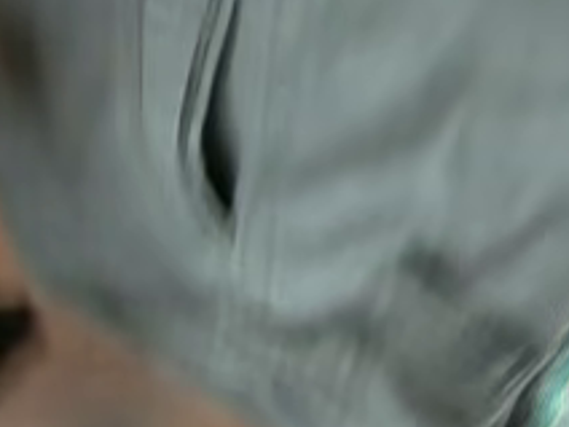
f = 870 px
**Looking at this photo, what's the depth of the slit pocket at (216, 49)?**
The depth is 10.5 in.

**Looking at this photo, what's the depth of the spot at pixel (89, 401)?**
The depth is 17.5 in.

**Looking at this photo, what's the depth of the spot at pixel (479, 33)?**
The depth is 8.0 in.

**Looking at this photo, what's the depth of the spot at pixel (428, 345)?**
The depth is 10.1 in.

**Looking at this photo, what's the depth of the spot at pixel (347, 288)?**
The depth is 10.8 in.

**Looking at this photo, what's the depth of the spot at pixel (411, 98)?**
The depth is 8.9 in.

